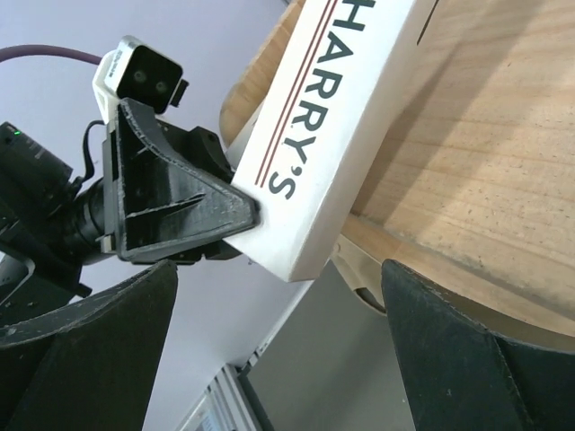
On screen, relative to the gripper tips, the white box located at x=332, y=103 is higher.
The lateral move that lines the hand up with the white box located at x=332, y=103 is 2.4 cm right.
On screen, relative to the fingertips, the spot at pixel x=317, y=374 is lower.
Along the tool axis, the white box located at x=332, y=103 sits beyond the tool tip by 5.7 cm.
